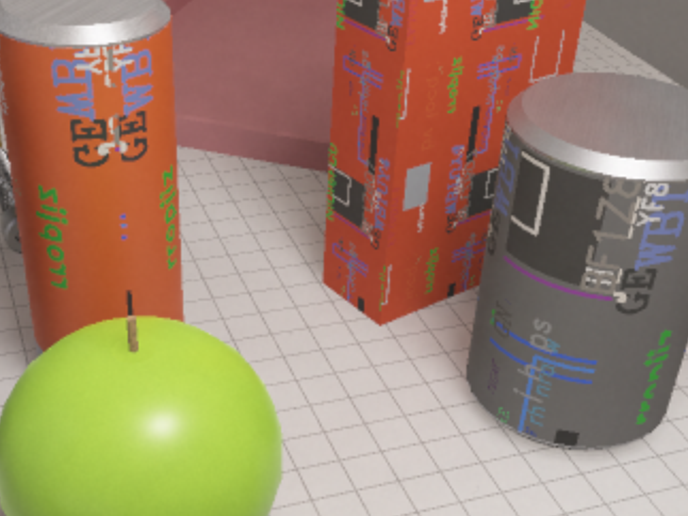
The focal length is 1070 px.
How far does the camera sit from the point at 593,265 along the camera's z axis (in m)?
0.32

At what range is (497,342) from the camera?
0.36 meters

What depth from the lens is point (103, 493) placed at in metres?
0.26

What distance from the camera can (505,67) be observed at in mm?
400

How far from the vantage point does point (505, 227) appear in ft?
1.12

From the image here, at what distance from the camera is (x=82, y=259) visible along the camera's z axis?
0.34 m
